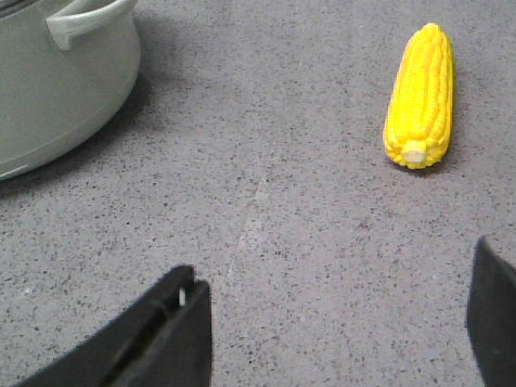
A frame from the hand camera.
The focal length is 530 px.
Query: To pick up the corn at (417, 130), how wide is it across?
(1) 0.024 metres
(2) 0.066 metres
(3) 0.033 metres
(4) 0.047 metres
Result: 4
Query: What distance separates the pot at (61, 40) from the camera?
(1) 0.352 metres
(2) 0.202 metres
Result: 1
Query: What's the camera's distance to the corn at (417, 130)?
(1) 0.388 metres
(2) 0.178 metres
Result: 1
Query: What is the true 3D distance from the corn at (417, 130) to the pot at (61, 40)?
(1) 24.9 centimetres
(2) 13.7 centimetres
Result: 1
